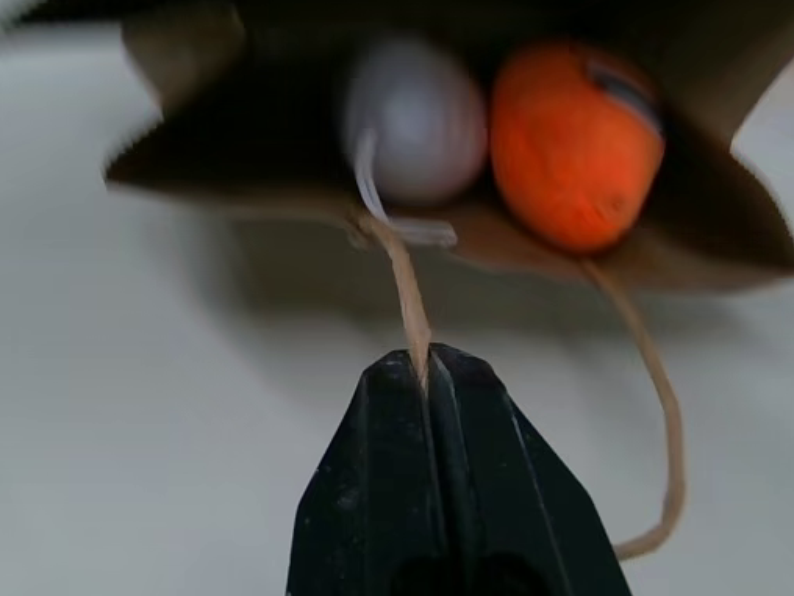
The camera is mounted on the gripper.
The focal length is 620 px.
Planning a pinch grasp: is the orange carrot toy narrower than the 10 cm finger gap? Yes
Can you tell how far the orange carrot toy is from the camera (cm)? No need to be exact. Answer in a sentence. Looking through the camera, the orange carrot toy is about 17 cm away.
